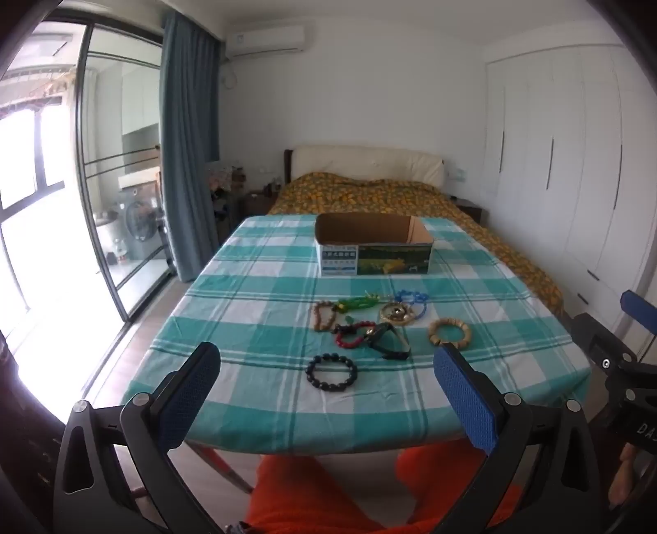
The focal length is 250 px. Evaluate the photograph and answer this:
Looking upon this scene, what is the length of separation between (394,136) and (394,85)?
0.627 m

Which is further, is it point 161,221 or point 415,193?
point 415,193

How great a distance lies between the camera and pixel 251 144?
2490 millimetres

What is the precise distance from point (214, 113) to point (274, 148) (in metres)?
0.834

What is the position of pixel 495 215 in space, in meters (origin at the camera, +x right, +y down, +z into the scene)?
(1.974, -0.664, 2.421)

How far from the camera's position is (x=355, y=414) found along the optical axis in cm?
29.3

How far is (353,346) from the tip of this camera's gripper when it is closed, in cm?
28.8

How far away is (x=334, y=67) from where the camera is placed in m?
2.061

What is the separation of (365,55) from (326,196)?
172.4 centimetres

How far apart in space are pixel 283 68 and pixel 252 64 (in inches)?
14.43

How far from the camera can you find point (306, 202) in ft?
7.282

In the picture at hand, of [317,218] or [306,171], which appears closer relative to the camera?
[317,218]

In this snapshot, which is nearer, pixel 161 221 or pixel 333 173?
pixel 161 221

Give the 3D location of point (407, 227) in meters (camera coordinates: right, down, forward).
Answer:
(0.251, -0.137, 0.748)

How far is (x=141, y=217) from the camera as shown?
197.5 cm

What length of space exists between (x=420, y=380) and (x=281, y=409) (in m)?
0.204

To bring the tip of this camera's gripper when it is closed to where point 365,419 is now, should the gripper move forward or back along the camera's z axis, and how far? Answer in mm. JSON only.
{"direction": "forward", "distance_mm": 156}

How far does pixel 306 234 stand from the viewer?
83.8 centimetres

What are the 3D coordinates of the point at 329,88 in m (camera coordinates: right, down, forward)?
(0.041, -1.956, 2.184)

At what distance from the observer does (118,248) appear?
85.66 inches

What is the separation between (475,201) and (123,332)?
3.907 meters

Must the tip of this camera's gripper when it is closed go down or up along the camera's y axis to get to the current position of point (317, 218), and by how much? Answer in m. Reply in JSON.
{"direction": "up", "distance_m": 0.187}

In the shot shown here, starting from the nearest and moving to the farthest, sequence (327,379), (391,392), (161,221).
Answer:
(391,392), (327,379), (161,221)

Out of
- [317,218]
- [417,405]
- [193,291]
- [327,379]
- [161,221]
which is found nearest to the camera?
[417,405]

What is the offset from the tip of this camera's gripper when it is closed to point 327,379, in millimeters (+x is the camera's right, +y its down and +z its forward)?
(2, 121, 217)

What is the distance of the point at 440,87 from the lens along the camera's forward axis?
6.932 ft

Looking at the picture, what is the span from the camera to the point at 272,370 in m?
0.359
